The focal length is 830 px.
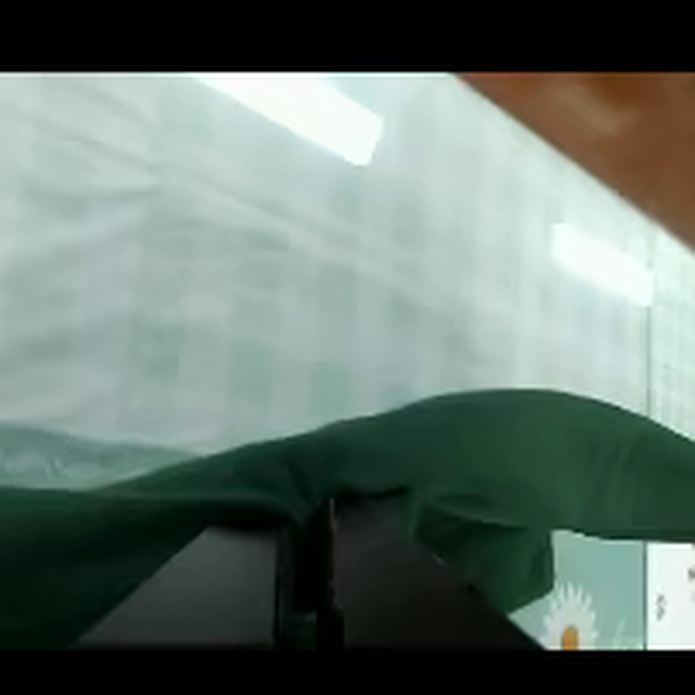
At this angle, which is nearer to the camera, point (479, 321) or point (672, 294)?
point (479, 321)

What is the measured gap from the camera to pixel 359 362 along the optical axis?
0.629 meters

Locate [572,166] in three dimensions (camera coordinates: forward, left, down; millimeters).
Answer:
(911, -244, -196)

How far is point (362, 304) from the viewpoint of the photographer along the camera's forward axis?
63.9 cm

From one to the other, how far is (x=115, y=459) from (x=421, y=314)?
1.015 feet

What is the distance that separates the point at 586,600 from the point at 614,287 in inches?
13.76

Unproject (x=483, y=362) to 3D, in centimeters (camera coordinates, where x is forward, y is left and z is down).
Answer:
(74.8, -12.2, 1.4)

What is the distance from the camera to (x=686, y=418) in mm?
1070

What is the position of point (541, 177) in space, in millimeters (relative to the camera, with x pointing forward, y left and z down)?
(858, -198, -174)

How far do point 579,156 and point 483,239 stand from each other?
232 mm

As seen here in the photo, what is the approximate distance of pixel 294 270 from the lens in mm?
589

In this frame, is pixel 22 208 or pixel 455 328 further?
pixel 455 328

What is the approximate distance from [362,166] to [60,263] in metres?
0.279

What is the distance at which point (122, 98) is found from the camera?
0.503 m

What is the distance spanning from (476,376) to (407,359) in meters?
0.096

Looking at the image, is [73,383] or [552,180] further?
[552,180]

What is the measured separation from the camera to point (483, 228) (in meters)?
0.770

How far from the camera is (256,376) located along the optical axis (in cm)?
55.2

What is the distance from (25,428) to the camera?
0.431 m

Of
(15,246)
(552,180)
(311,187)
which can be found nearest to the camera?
(15,246)

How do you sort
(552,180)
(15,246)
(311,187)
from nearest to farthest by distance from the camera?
(15,246) < (311,187) < (552,180)

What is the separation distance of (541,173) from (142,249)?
496 millimetres

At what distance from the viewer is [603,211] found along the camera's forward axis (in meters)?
0.954
